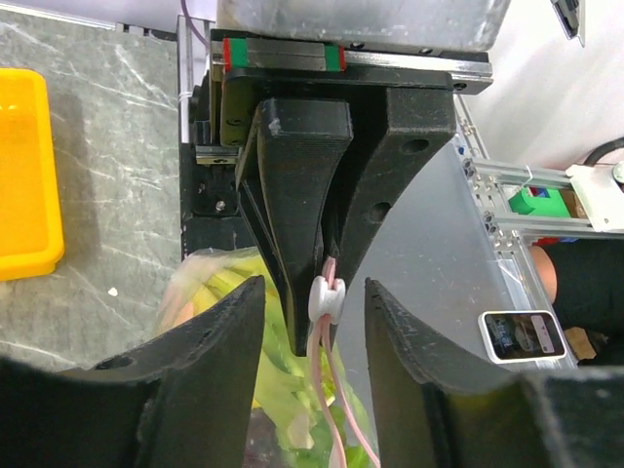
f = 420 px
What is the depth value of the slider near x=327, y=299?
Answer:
It's roughly 14.5 cm from the lens.
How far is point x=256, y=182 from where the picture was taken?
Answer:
Around 16.3 cm.
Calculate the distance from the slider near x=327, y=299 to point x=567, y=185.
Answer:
About 90.6 cm.
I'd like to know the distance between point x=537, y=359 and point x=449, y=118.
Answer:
Close to 62.6 cm.
